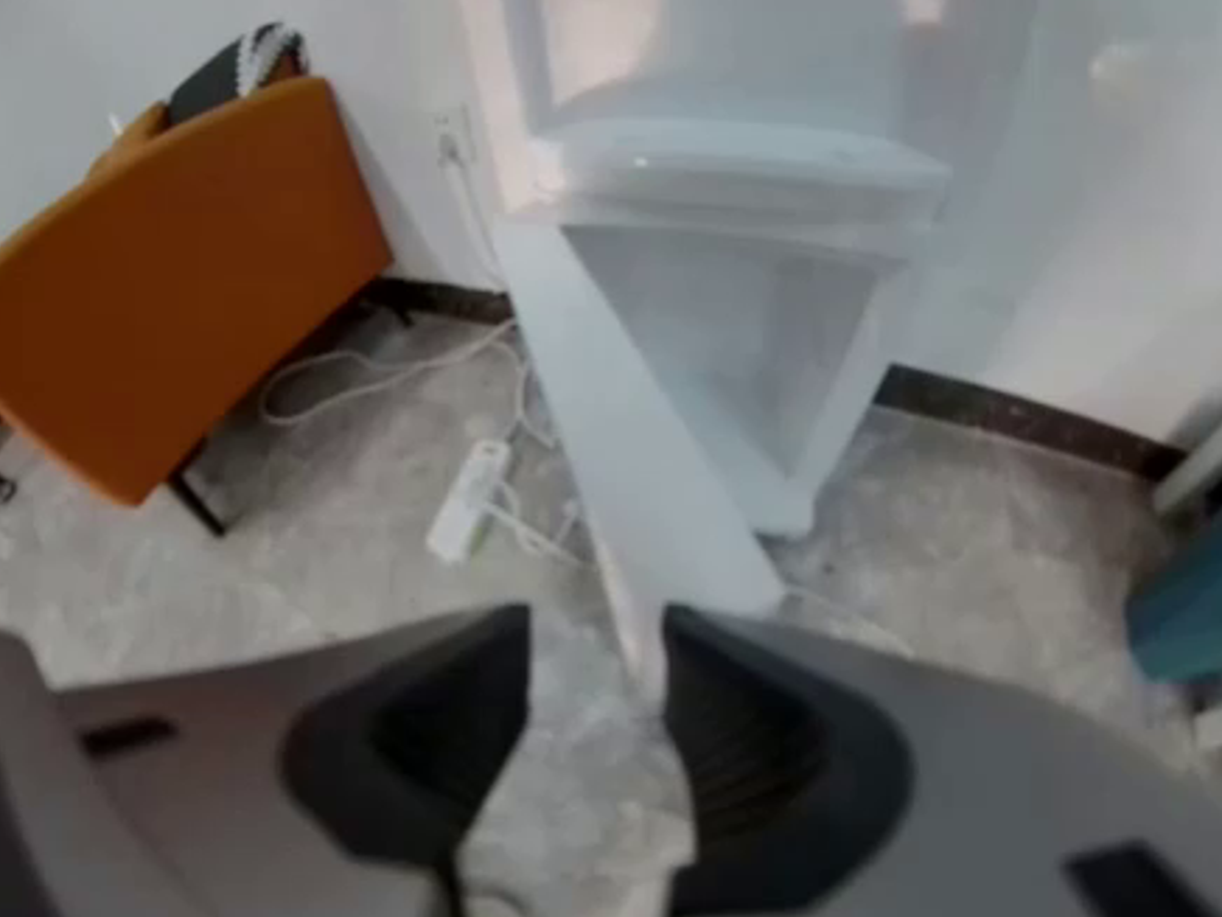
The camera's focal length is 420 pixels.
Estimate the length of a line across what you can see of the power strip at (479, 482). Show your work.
Real span ≈ 19.0 cm
Opposite edges: (441, 559), (500, 441)
Span in the image = √((500 − 441)² + (559 − 441)²) = 132 px
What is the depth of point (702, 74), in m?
0.200
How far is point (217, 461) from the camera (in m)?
0.704
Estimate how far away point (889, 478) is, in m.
0.545
